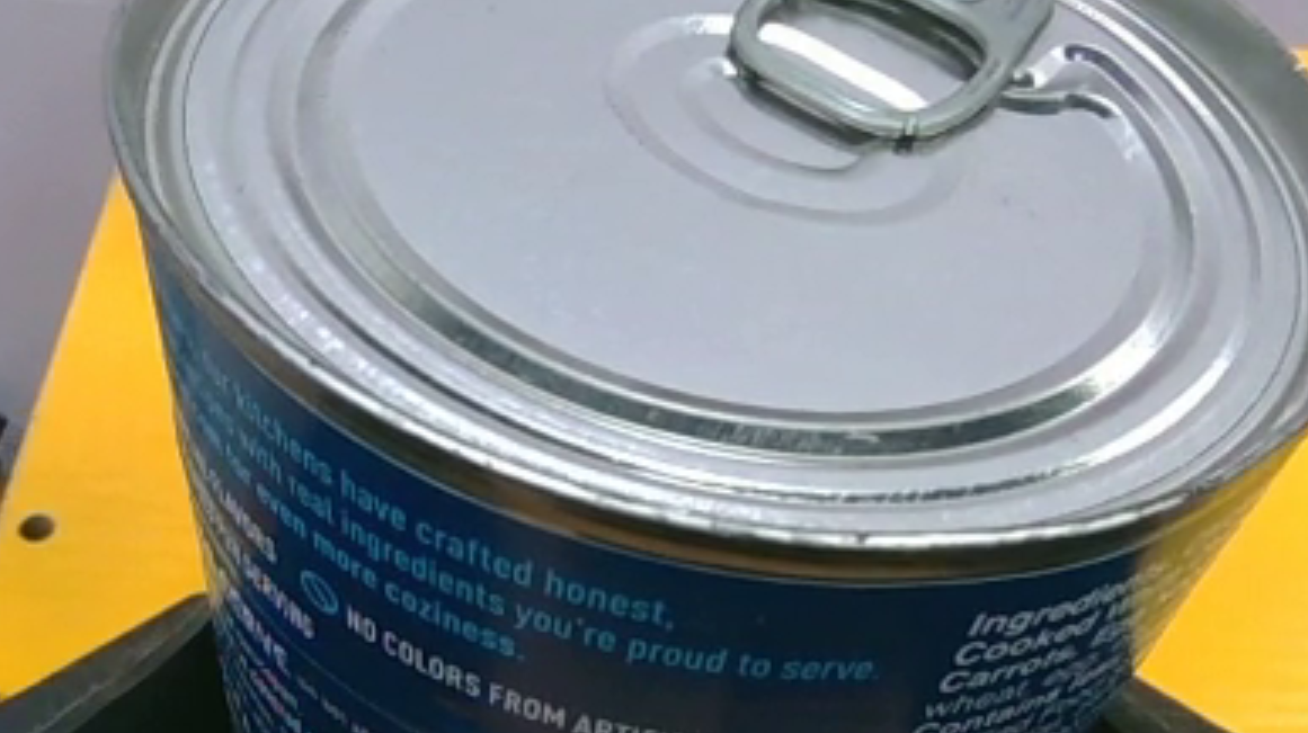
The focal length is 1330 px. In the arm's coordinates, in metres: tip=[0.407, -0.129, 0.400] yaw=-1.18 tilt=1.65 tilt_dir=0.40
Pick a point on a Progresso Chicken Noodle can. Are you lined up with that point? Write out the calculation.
Progresso Chicken Noodle can: at (752, 282)
Going straight down, the gripper lands at: (636, 645)
Error right in the image ~ -0.001 m
Error up in the image ~ -0.030 m (measured in the arm's xy plane; from this camera angle, the point appears above the landing spot)
Image right, in the arm's axes = (cos(yaw), sin(yaw)) = (cos(-1.18), sin(-1.18)) = (0.381, -0.925)
Image up, in the arm's axes = (-sin(yaw), cos(yaw)) = (0.925, 0.381)
Move = error right * image right + error up * image up = -0.001 * (0.381, -0.925) + (-0.030) * (0.925, 0.381) = (-0.028, -0.011) m
Target = tip + move = (0.407, -0.129) + (-0.028, -0.011) = (0.379, -0.140) m
Length of the move = sqrt((-0.028)**2 + (-0.011)**2) = 0.030 m
Lined up (within 0.02 m)? 0.030 >= 0.02, so no
